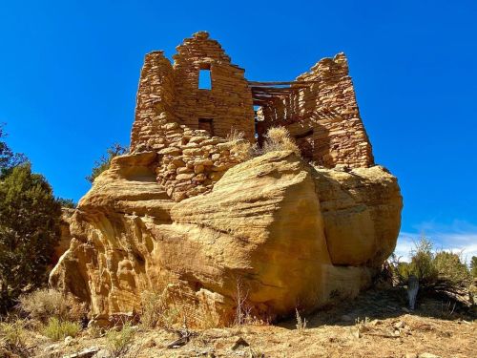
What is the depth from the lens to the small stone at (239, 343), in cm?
542.6
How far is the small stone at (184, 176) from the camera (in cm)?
846.1
